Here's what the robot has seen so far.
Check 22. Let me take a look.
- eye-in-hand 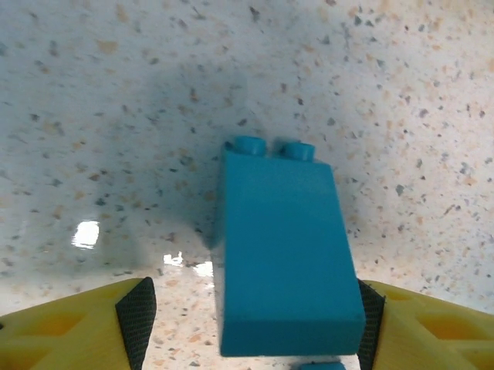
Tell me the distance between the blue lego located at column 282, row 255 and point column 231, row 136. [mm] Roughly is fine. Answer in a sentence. Point column 231, row 136 lies at a distance from the blue lego located at column 282, row 255 of about 46 millimetres.
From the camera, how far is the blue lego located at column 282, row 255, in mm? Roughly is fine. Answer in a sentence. The scene depth at the blue lego located at column 282, row 255 is 68 millimetres.
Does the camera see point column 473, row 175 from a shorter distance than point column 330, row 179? no
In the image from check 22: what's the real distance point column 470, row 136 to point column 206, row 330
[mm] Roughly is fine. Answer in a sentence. The segment joining point column 470, row 136 and point column 206, row 330 has a length of 125 millimetres.
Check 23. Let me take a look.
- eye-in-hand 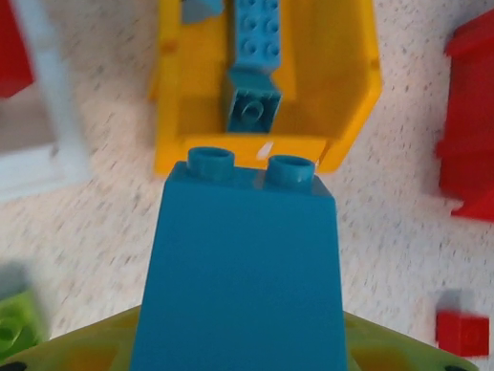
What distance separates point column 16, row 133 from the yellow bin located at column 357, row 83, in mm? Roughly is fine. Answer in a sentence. Measured in 3D, the distance from point column 16, row 133 to the yellow bin located at column 357, row 83 is 196 millimetres.
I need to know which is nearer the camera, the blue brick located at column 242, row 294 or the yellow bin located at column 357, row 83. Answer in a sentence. Measured from the camera, the closer of the blue brick located at column 242, row 294 and the yellow bin located at column 357, row 83 is the blue brick.
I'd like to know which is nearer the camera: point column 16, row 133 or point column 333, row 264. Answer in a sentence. In the depth comparison of point column 16, row 133 and point column 333, row 264, the closer one is point column 333, row 264.
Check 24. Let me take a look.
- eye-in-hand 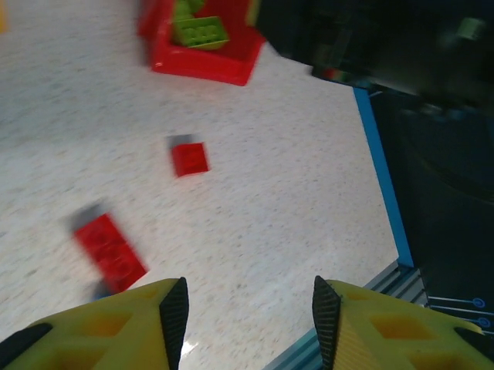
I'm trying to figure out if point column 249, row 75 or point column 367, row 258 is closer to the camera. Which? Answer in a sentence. In the comparison between point column 249, row 75 and point column 367, row 258, the closer to the camera is point column 249, row 75.
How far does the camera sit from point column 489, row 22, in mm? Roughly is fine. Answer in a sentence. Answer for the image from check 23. In camera coordinates, point column 489, row 22 has a depth of 300 millimetres.
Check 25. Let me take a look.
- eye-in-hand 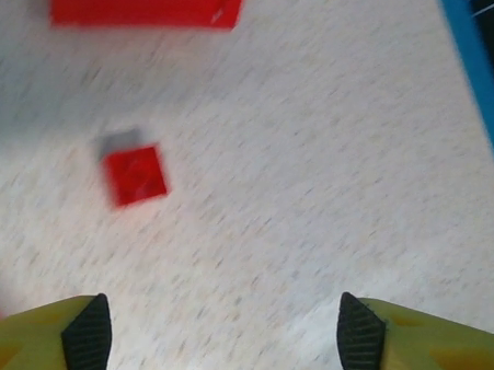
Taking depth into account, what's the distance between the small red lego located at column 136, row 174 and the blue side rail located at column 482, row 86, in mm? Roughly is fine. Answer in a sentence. The Euclidean distance from the small red lego located at column 136, row 174 to the blue side rail located at column 482, row 86 measures 423 millimetres.
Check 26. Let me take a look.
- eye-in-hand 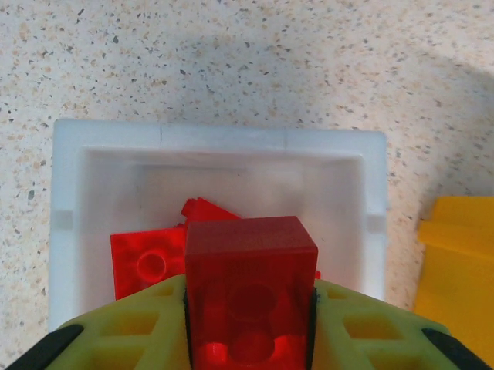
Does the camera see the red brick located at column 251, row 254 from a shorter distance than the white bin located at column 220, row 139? yes
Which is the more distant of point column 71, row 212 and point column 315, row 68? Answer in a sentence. For point column 71, row 212 versus point column 315, row 68, the deeper object is point column 315, row 68.
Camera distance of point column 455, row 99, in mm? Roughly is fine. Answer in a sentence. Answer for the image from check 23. Along the camera's viewing axis, point column 455, row 99 is 323 millimetres out.
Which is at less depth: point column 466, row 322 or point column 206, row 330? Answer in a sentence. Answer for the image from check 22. Of point column 466, row 322 and point column 206, row 330, the lower depth value goes to point column 466, row 322.
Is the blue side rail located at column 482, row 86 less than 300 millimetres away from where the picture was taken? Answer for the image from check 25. no
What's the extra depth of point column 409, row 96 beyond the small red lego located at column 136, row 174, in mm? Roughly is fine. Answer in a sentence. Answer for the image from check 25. Along the optical axis, point column 409, row 96 is offset behind the small red lego located at column 136, row 174 by 169 millimetres.
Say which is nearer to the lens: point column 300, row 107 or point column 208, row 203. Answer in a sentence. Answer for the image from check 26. Depth-wise, of point column 300, row 107 and point column 208, row 203, the nearer is point column 208, row 203.
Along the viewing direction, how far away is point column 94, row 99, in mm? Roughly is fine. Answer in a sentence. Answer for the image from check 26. The camera is separated from point column 94, row 99 by 180 millimetres.
